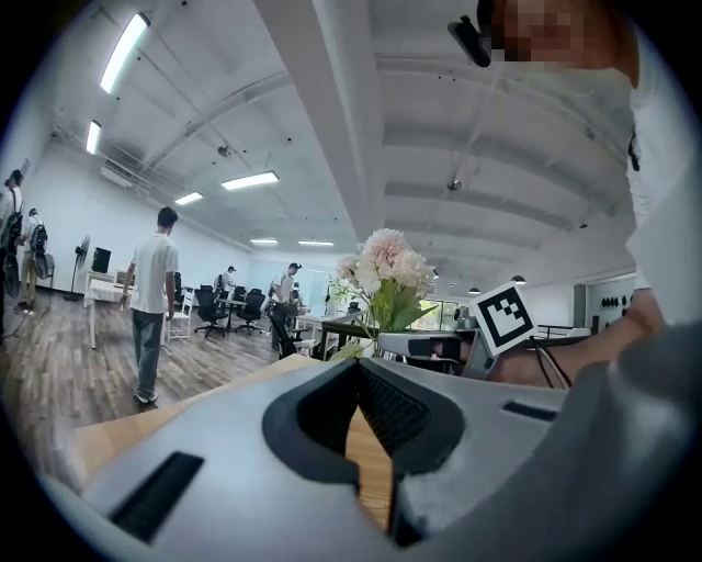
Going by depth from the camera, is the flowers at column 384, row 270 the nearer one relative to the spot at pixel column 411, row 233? yes
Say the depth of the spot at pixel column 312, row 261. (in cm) 558.6 centimetres
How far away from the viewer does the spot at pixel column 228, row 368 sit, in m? 1.744 metres
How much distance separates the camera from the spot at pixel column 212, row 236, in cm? 426.9 centimetres
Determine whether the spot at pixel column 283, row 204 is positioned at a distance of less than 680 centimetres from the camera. yes
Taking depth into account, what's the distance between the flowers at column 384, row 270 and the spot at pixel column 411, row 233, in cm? 499.4 centimetres
